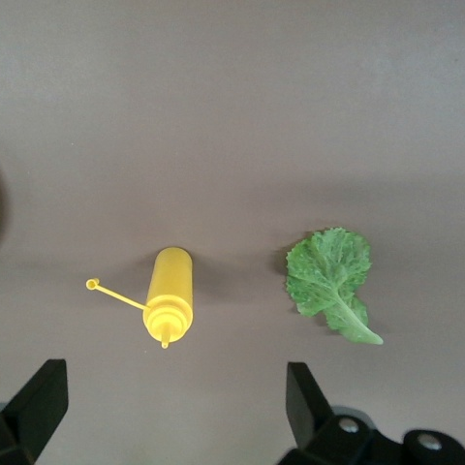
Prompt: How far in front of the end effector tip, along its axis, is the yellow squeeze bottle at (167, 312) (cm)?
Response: For the fingertips to be even with the yellow squeeze bottle at (167, 312), the arm must advance 17.5 cm.

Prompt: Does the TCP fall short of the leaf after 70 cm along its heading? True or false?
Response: false

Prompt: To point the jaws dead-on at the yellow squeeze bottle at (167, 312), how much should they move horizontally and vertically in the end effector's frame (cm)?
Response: The sideways and vertical offset from the gripper's axis to the yellow squeeze bottle at (167, 312) is 2.2 cm left and 3.2 cm down.

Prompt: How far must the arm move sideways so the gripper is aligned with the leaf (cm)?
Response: The left-right offset of the leaf with respect to the end effector is 16.9 cm right.

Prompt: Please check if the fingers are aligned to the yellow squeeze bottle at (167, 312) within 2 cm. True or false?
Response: false

